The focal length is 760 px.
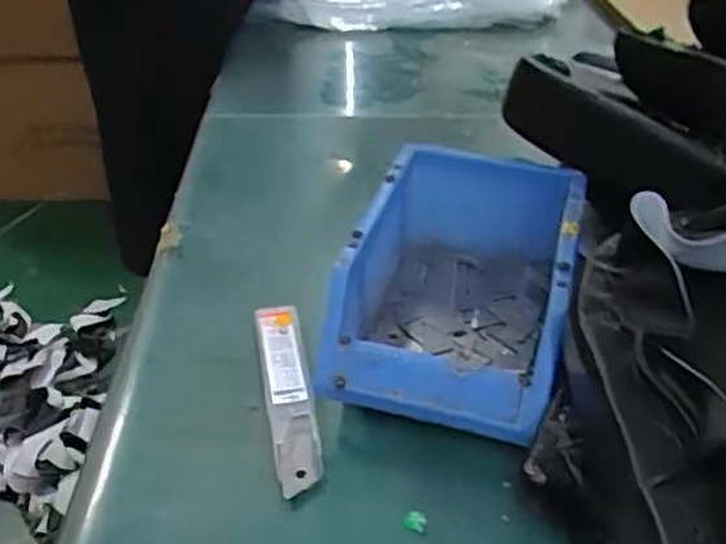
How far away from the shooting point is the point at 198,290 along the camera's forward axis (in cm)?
48.9

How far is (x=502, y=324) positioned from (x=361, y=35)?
1.702 feet

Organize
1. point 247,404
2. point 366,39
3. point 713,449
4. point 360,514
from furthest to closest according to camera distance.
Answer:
point 366,39 → point 247,404 → point 360,514 → point 713,449

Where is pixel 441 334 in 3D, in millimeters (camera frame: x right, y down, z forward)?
(46, 37, 447)

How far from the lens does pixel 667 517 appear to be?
0.781 ft

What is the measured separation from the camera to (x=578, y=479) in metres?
0.324

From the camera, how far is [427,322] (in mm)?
459

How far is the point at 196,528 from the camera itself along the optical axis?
1.172 ft

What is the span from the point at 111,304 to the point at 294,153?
922 millimetres

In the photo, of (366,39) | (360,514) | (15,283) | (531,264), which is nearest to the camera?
(360,514)

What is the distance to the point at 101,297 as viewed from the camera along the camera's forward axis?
4.980 feet

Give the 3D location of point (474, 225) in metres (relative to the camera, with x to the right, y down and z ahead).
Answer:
(0.073, -0.031, 0.497)

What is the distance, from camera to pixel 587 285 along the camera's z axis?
0.328 metres

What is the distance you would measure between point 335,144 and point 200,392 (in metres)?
0.326

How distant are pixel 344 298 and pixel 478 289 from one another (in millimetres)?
130

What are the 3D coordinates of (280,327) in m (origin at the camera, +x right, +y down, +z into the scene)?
(-0.048, 0.033, 0.446)

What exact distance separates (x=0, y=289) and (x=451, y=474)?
143.5 cm

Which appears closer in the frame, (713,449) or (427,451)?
(713,449)

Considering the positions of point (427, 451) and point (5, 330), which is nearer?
point (427, 451)

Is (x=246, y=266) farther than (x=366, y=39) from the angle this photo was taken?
No

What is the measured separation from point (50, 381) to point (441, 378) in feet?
3.856

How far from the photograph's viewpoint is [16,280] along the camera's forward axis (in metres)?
1.616

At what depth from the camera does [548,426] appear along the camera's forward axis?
34.5cm
